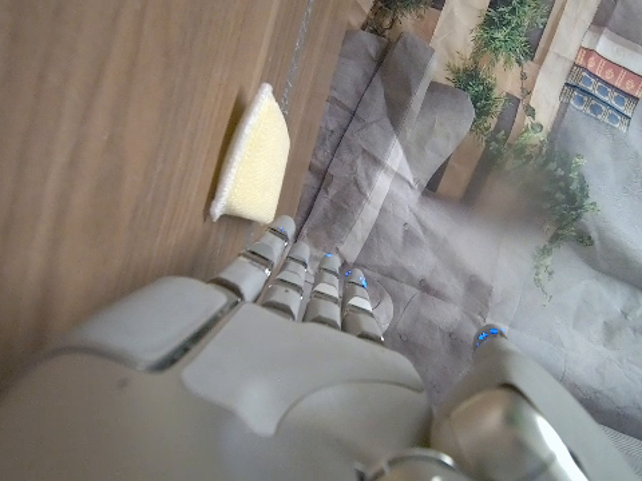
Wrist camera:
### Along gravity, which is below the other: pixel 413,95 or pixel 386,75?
It's pixel 386,75.

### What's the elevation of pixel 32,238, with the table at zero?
It's 0.000 m up.

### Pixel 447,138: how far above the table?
It's 0.224 m up.

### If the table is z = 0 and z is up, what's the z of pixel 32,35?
Its height is 0.000 m.

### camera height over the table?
The camera is at 0.079 m.

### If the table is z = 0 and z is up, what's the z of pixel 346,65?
Its height is 0.016 m.

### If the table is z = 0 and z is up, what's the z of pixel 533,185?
It's 0.397 m up.

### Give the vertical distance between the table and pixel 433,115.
It's 0.188 m up.

